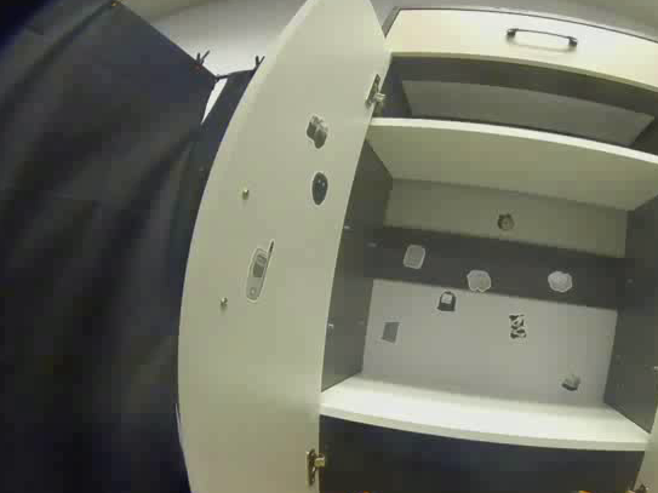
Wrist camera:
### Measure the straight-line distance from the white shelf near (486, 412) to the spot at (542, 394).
Roughly 21.8 cm

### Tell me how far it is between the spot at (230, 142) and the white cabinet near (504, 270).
Roughly 59.7 cm

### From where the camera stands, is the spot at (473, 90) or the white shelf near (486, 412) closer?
The white shelf near (486, 412)

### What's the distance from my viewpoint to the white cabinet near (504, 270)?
Roughly 69.5 cm

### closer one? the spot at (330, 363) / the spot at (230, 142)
The spot at (230, 142)

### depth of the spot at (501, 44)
Roughly 51.0 cm

